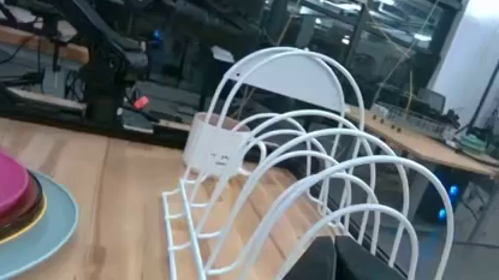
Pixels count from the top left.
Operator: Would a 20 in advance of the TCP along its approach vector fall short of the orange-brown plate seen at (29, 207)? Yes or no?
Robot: no
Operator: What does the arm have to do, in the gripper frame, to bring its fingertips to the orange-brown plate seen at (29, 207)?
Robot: left 10.4 in; down 3.5 in; forward 9.1 in
